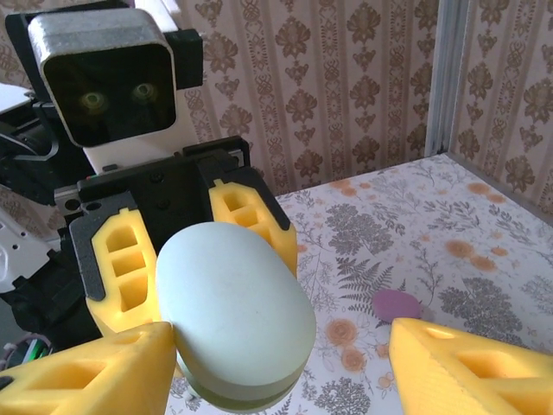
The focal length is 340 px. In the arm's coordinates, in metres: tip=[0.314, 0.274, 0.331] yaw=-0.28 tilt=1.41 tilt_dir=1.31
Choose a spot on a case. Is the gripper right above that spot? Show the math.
Case: pixel (233, 311)
Where the gripper would land: (283, 335)
Gap right in the picture ≈ -0.013 m
Gap up in the picture ≈ 0.005 m
Picture right, in the arm's axes = (cos(yaw), sin(yaw)) = (cos(-0.28), sin(-0.28)) = (0.961, -0.276)
Picture up, in the arm's axes = (-sin(yaw), cos(yaw)) = (0.276, 0.961)
Move = gap right × picture right + gap up × picture up = -0.013 × (0.961, -0.276) + 0.005 × (0.276, 0.961) = (-0.011, 0.008) m
Target = tip + move = (0.314, 0.274) + (-0.011, 0.008) = (0.303, 0.282) m
Distance to move = √((-0.011)² + 0.008²) = 0.014 m
Lined up (within 0.02 m)? 0.014 < 0.02, so yes
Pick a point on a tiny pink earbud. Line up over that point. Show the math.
Tiny pink earbud: pixel (396, 304)
Where the gripper would land: (283, 335)
Gap right in the picture ≈ 0.115 m
Gap up in the picture ≈ 0.231 m
Picture right, in the arm's axes = (cos(yaw), sin(yaw)) = (cos(-0.28), sin(-0.28)) = (0.961, -0.276)
Picture up, in the arm's axes = (-sin(yaw), cos(yaw)) = (0.276, 0.961)
Move = gap right × picture right + gap up × picture up = 0.115 × (0.961, -0.276) + 0.231 × (0.276, 0.961) = (0.174, 0.190) m
Target = tip + move = (0.314, 0.274) + (0.174, 0.190) = (0.488, 0.464) m
Distance to move = √(0.174² + 0.190²) = 0.258 m
Already lined up (within 0.02 m)? 0.258 ≥ 0.02, so no
